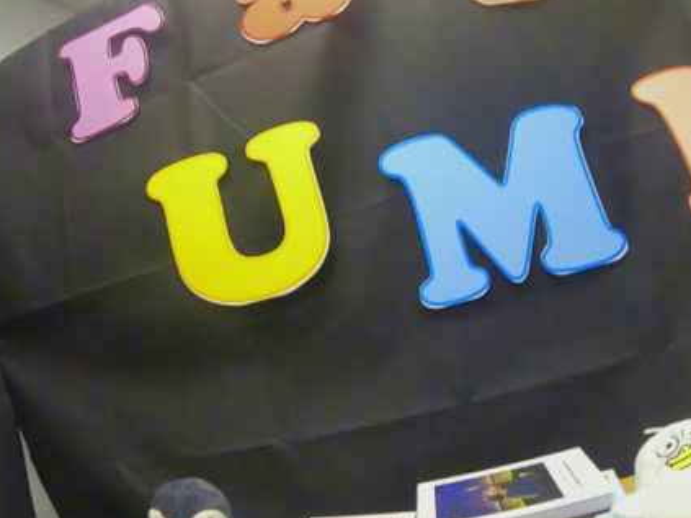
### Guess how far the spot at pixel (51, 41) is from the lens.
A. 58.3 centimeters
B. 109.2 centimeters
B

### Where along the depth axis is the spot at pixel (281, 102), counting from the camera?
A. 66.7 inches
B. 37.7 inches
B

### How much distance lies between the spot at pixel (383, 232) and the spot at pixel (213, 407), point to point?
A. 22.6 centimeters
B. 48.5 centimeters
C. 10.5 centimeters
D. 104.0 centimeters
B

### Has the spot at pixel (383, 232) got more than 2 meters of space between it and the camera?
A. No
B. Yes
A

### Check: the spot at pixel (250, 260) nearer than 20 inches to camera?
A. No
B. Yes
A

